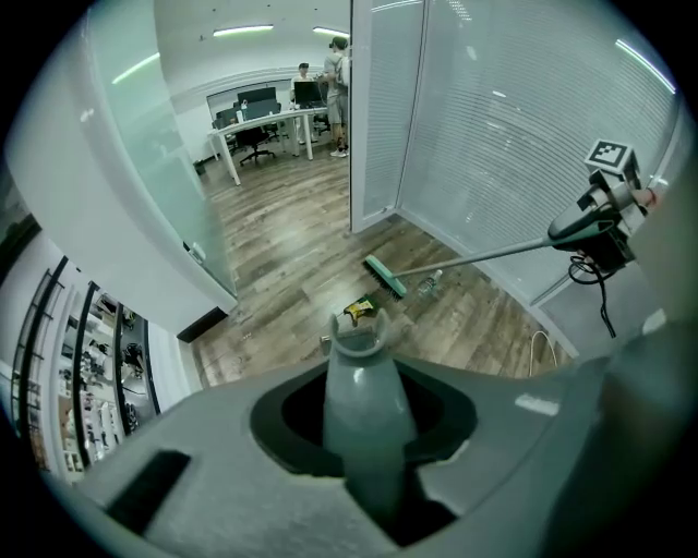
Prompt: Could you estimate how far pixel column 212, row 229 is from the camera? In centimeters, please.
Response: 91.1 centimeters

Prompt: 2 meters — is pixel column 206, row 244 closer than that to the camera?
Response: yes

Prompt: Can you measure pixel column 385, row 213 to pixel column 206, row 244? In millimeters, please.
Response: 1240 millimeters

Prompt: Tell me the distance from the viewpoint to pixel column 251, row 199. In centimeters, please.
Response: 151.3 centimeters

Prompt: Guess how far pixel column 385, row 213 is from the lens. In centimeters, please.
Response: 125.0 centimeters

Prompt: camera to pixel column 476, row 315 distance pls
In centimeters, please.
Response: 79.4 centimeters

